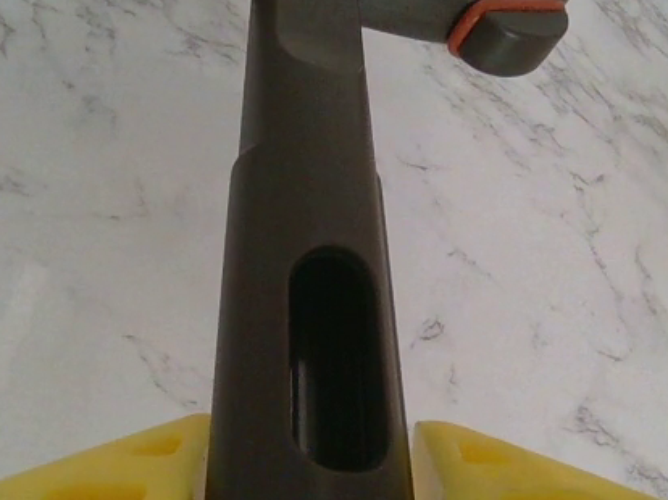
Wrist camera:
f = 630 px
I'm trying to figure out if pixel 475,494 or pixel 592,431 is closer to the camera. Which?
pixel 475,494
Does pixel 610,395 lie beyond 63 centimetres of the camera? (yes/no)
no
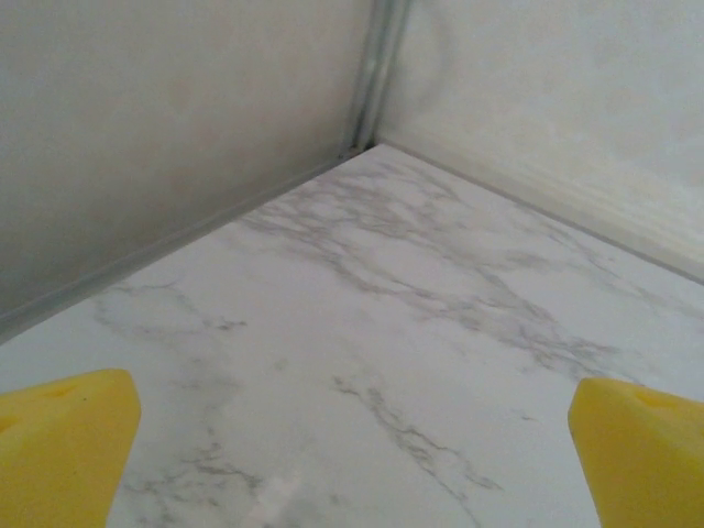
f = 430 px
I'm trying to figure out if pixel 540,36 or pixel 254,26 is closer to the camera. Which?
pixel 254,26
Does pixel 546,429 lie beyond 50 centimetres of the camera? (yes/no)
no
